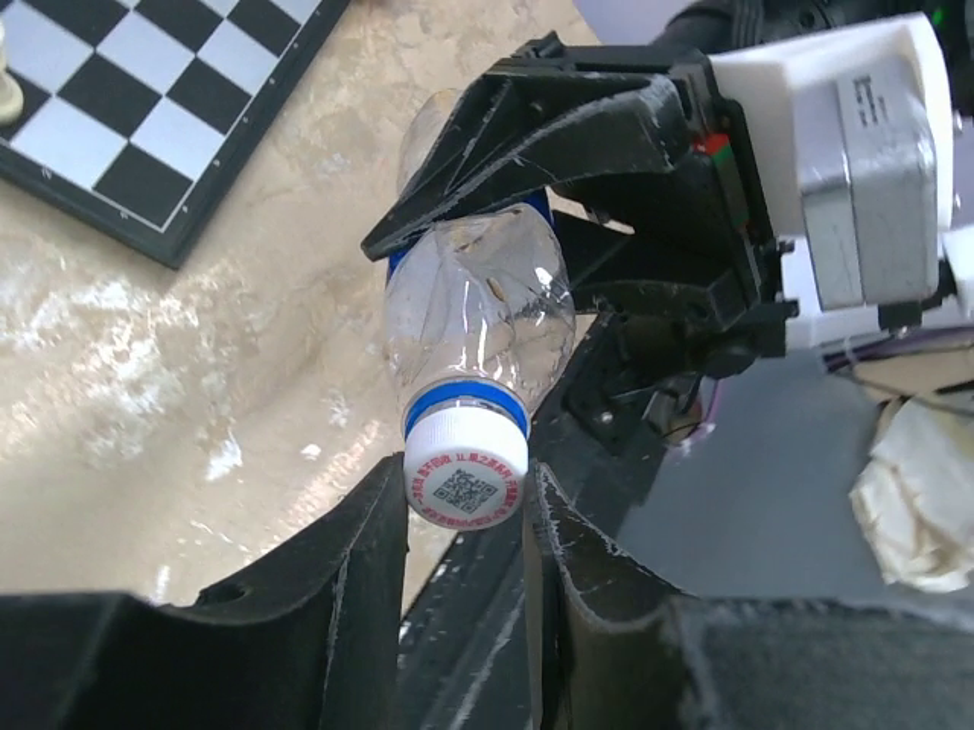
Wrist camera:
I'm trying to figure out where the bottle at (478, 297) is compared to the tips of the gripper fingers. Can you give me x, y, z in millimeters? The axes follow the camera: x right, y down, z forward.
(3, -44, 13)

